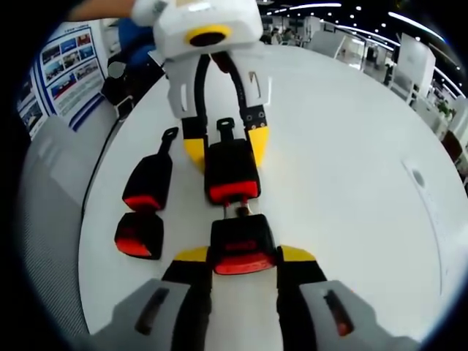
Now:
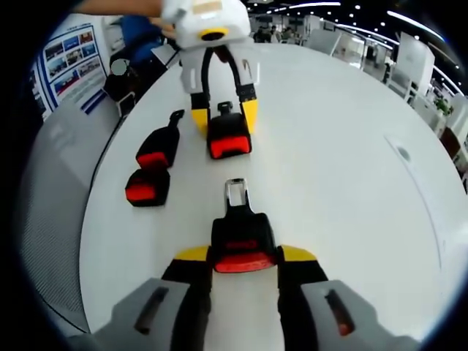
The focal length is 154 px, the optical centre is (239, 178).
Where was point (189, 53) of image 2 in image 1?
[177, 64]
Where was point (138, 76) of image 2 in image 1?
[135, 80]
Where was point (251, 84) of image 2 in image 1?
[260, 105]
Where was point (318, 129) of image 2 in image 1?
[335, 157]
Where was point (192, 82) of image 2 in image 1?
[183, 103]
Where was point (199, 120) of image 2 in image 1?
[193, 152]
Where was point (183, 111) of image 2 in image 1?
[177, 129]
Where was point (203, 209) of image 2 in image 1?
hidden
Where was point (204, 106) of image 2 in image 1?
[199, 135]
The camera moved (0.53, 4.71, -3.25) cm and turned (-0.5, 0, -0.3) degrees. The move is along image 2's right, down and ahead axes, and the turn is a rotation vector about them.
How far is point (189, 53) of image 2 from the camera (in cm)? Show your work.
Same point in image 1: (177, 64)
Lens distortion: too large to triangulate
Depth by eye ≈ 13.2 cm
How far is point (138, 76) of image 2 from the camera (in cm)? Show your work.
Same point in image 1: (135, 80)
Lens distortion: too large to triangulate
Depth by eye ≈ 81.3 cm
